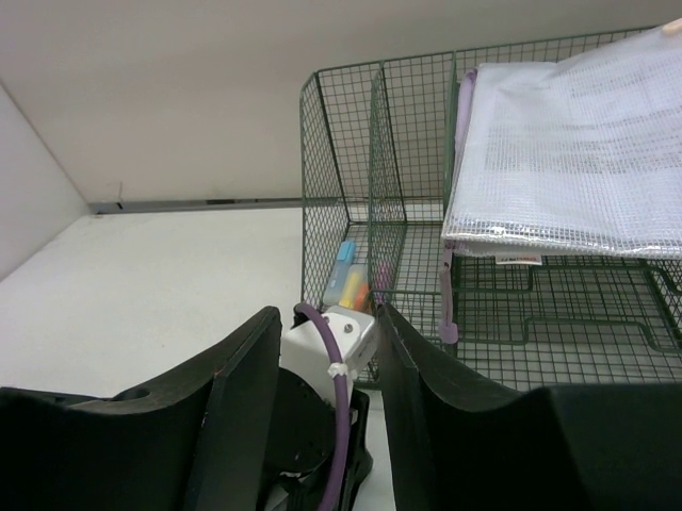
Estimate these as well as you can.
Prompt: How far away from the viewer does the spot at pixel column 443, row 231 sit?
Options: 261 millimetres | 123 millimetres
Response: 261 millimetres

Prompt: How far away from the viewer does the spot at pixel column 33, row 175 sit?
Options: 852 millimetres | 1647 millimetres | 441 millimetres
Response: 852 millimetres

Prompt: How far away from the viewer does the spot at pixel column 28, row 233 sit?
Options: 842 millimetres | 1449 millimetres | 489 millimetres | 2493 millimetres
Response: 842 millimetres

Prompt: How far away from the viewer does the spot at pixel column 470, row 273 sit?
Options: 1155 millimetres | 552 millimetres | 2416 millimetres | 264 millimetres
Response: 552 millimetres

